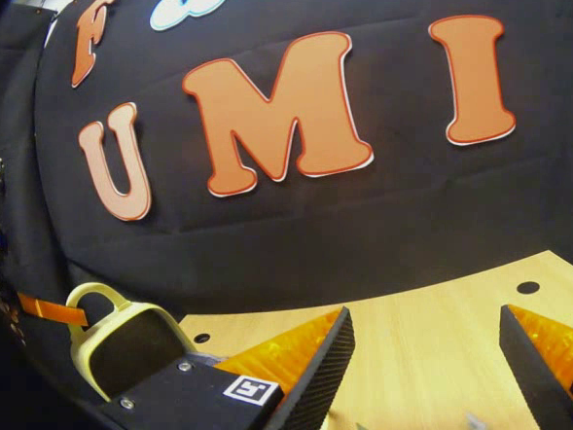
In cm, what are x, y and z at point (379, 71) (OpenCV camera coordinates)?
(15.6, -30.2, 50.1)

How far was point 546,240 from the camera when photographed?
57.7cm

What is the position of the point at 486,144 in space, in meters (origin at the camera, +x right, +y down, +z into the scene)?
(0.396, -0.160, 0.513)

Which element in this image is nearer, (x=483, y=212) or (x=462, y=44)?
(x=462, y=44)

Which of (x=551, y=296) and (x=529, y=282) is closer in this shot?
(x=551, y=296)

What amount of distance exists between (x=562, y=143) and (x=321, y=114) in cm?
54.7

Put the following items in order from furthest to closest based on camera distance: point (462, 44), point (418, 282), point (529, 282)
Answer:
point (418, 282) → point (529, 282) → point (462, 44)

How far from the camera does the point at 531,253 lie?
0.599 meters

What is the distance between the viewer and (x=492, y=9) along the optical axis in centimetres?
39.2

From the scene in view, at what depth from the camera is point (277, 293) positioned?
78.3 centimetres

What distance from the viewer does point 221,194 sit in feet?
2.193

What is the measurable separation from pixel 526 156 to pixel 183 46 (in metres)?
0.811

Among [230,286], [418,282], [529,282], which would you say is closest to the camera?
[529,282]

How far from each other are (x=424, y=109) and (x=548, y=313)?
53.1 centimetres

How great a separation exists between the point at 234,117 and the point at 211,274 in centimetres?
44.1

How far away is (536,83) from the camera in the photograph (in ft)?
1.413

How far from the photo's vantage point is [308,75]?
0.526 metres

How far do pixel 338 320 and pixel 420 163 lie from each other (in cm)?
50.6

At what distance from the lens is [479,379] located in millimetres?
375

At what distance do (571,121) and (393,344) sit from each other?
0.690 m

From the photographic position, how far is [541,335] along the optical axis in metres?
0.088

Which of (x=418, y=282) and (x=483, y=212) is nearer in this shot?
(x=483, y=212)

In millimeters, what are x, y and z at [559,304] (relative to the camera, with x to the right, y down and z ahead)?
(501, 235, 415)
